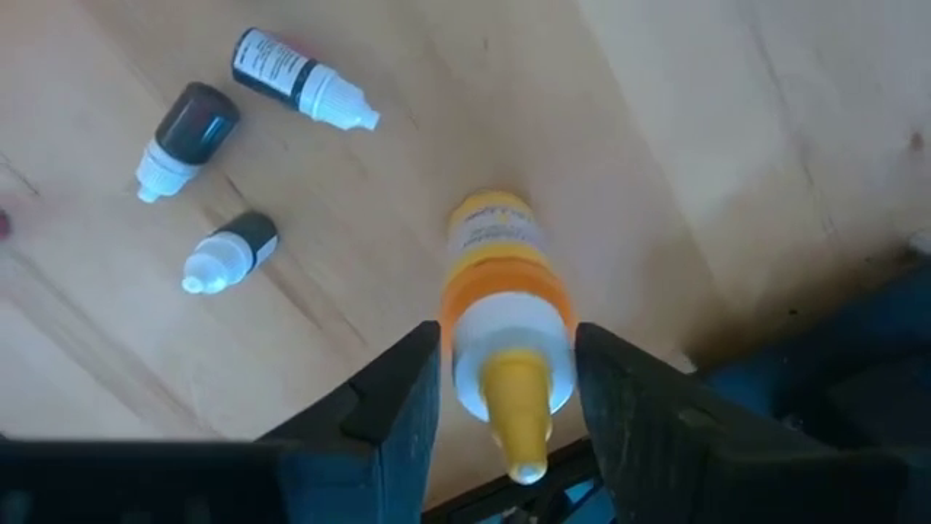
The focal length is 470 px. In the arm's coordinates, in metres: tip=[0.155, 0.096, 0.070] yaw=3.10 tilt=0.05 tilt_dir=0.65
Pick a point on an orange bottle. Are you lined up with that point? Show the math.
Orange bottle: at (495, 315)
Spot straight below the gripper: (511, 342)
Error right in the picture: about -0.004 m
Error up in the picture: about 0.009 m
Picture right, in the arm's axes = (cos(yaw), sin(yaw)) = (cos(3.10), sin(3.10)) = (-0.999, 0.042)
Picture up, in the arm's axes = (-sin(yaw), cos(yaw)) = (-0.042, -0.999)
Move = error right * picture right + error up * picture up = -0.004 * (-0.999, 0.042) + 0.009 * (-0.042, -0.999) = (0.004, -0.009) m
New position = tip + move = (0.155, 0.096) + (0.004, -0.009) = (0.159, 0.087) m
Length of the move = sqrt(0.004^2 + (-0.009)^2) = 0.010 m
Lined up (within 0.02 m)? 0.010 < 0.02, so yes
